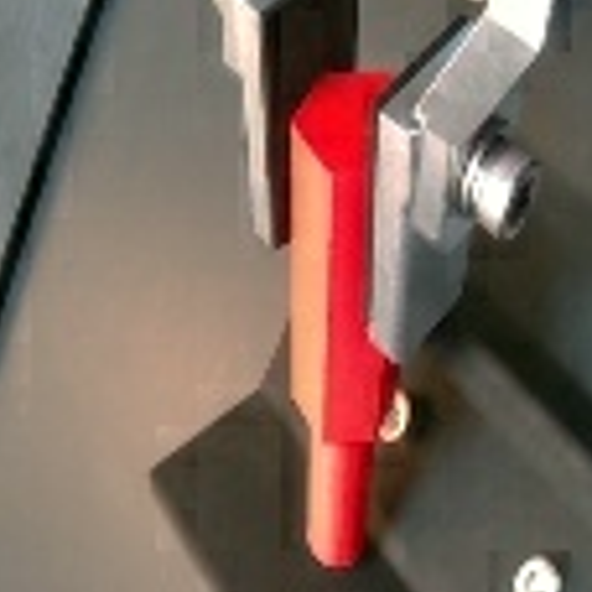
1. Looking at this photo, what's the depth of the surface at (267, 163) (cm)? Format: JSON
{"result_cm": 14.8}
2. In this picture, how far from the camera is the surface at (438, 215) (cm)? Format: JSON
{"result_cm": 11.7}
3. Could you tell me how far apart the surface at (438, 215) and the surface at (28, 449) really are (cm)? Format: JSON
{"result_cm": 26.7}
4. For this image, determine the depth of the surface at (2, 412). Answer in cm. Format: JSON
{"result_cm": 35.6}
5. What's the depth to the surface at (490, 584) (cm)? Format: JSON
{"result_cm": 19.2}
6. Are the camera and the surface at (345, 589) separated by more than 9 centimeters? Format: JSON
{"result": true}
